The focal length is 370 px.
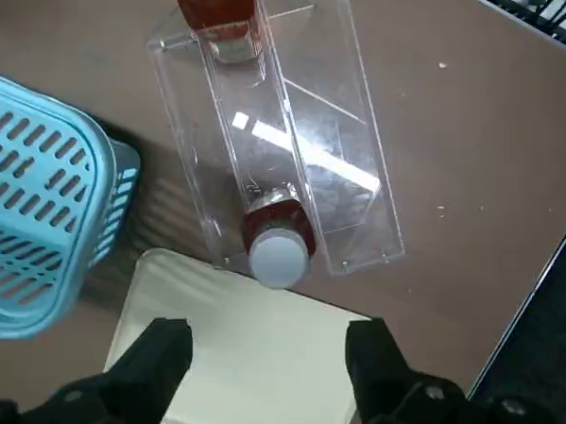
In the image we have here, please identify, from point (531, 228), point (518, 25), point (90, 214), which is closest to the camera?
point (90, 214)

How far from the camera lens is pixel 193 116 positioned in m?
0.504

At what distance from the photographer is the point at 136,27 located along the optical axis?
0.487 m

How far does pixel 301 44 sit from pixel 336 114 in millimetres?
104

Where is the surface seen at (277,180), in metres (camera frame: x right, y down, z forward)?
(-0.008, -0.044, 0.516)

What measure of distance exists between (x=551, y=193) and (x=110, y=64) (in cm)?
64.9

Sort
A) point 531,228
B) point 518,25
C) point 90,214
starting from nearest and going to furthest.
point 90,214, point 518,25, point 531,228

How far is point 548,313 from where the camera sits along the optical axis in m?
0.549

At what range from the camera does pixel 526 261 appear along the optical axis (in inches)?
21.10

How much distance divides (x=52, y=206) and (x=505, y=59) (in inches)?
26.19

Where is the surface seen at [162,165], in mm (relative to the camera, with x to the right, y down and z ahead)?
(-167, -65, 514)

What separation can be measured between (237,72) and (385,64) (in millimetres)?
203

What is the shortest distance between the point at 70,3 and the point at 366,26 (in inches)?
15.39

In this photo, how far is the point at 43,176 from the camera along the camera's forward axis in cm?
51.2

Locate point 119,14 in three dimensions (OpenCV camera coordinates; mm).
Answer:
(-216, -261, 484)

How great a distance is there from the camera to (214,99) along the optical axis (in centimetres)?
50.0

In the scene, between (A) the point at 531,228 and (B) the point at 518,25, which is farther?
(A) the point at 531,228

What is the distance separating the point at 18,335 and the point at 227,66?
38.9 cm

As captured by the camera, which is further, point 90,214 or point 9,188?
point 9,188

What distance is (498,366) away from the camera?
1.842ft

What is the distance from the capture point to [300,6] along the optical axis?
484mm

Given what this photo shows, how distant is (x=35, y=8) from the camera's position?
0.483m
